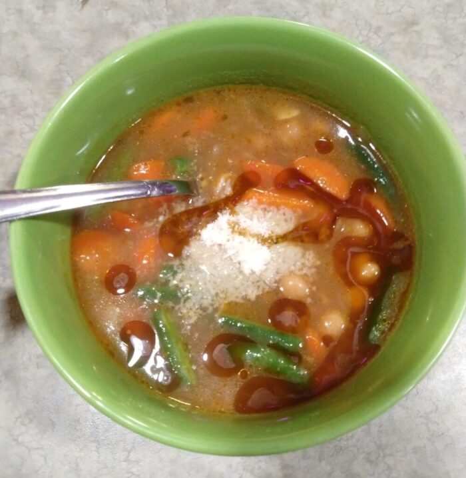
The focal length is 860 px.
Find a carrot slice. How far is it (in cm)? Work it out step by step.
Pixel: (279, 199)
Edge pixels: (244, 194), (313, 203)
Size in pixels = sqrt((313 - 244)^2 + (203 - 194)^2) = 70 px
Physical size ≈ 2.2 cm
Distance = focal length * physical size / size in pixels = 860 * 2.2 / 70 = 27.0 cm
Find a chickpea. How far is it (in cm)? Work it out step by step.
Pixel: (353, 227)
Edge pixels: (335, 223), (371, 231)
Size in pixels = sqrt((371 - 335)^2 + (231 - 223)^2) = 37 px
Physical size ≈ 1.1 cm
Distance = focal length * physical size / size in pixels = 860 * 1.1 / 37 = 25.6 cm
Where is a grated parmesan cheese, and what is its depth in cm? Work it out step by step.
Pixel: (238, 259)
Edge pixels: (177, 306), (298, 219)
Size in pixels = sqrt((298 - 177)^2 + (306 - 219)^2) = 149 px
Physical size ≈ 4.6 cm
Distance = focal length * physical size / size in pixels = 860 * 4.6 / 149 = 26.6 cm
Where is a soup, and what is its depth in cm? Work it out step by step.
Pixel: (244, 251)
Edge pixels: (92, 326), (393, 179)
Size in pixels = sqrt((393 - 92)^2 + (326 - 179)^2) = 335 px
Physical size ≈ 10.4 cm
Distance = focal length * physical size / size in pixels = 860 * 10.4 / 335 = 26.7 cm
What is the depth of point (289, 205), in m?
0.270
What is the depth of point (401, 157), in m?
0.263
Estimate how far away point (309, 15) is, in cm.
30.3
